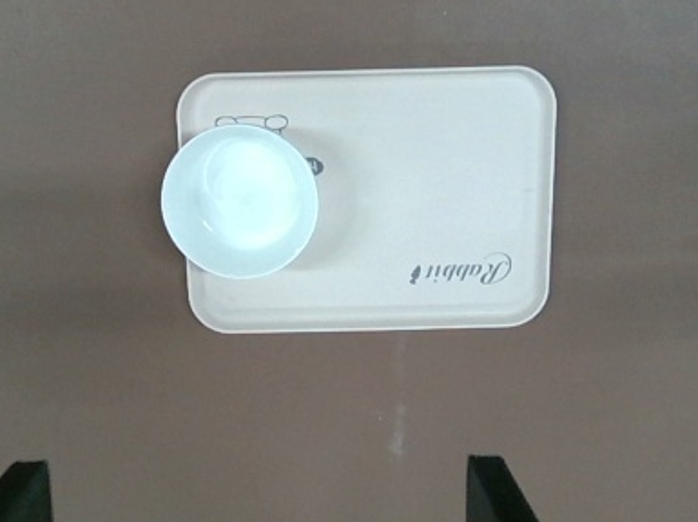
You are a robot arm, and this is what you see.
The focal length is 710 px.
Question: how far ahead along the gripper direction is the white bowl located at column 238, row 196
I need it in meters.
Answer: 0.413

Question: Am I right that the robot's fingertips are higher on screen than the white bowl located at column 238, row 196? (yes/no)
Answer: no

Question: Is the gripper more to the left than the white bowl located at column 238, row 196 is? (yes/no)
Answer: no

